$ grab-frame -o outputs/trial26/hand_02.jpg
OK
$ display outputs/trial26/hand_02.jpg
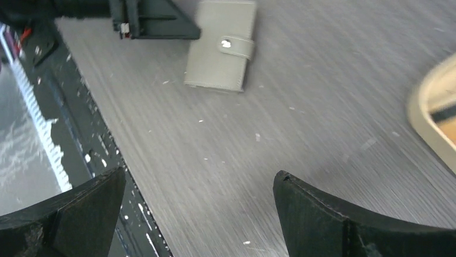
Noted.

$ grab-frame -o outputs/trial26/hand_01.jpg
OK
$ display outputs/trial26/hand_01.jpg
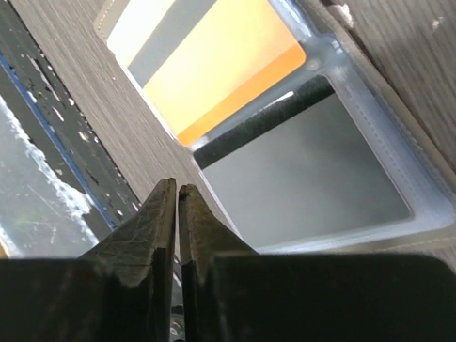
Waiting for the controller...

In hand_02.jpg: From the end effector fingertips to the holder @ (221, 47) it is 8.1 inches.
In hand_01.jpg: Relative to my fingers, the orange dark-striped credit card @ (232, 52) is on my right.
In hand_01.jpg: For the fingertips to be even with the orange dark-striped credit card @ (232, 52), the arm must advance 1.5 inches.
